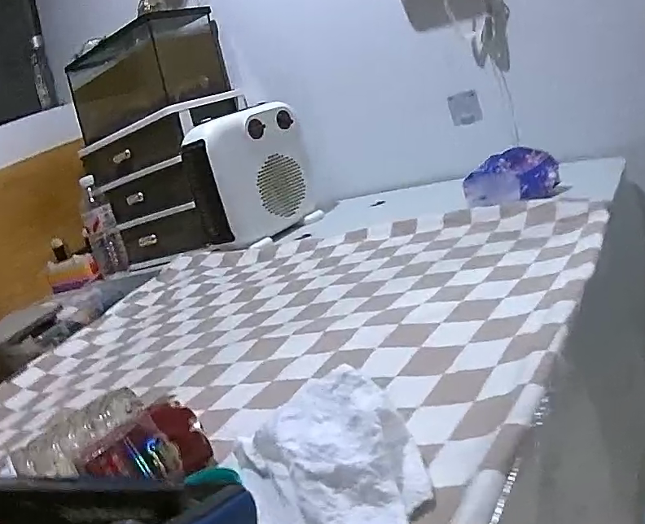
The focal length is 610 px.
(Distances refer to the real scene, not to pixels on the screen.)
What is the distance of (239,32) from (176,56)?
0.526 feet

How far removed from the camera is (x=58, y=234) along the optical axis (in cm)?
146.2

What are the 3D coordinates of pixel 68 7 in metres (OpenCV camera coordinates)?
(-0.724, -0.699, 1.458)

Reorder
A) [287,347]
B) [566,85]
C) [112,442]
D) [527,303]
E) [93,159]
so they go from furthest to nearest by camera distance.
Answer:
[93,159]
[566,85]
[287,347]
[527,303]
[112,442]

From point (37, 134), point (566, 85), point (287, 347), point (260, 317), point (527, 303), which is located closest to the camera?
point (527, 303)

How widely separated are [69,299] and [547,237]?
102.0 cm

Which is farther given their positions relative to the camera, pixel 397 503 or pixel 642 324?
pixel 642 324

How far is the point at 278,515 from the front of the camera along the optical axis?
0.983 feet

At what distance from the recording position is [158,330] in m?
0.761

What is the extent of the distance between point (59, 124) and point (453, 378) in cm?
145.1

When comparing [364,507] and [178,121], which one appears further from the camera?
[178,121]

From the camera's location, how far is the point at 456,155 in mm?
1084

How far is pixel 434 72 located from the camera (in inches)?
41.18

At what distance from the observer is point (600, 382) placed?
45.5cm

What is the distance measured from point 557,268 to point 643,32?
1.868 ft

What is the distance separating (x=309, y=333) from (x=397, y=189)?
0.660m

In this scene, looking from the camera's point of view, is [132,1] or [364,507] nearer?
[364,507]

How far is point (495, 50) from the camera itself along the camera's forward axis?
0.974 m

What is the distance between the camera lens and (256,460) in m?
0.342

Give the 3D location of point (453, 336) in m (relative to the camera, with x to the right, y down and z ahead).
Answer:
(0.100, 0.057, 0.456)

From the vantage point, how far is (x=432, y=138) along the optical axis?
1.099 meters

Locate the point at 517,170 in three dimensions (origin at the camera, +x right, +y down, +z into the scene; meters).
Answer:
(0.252, -0.125, 0.766)

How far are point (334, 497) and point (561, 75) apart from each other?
865 millimetres
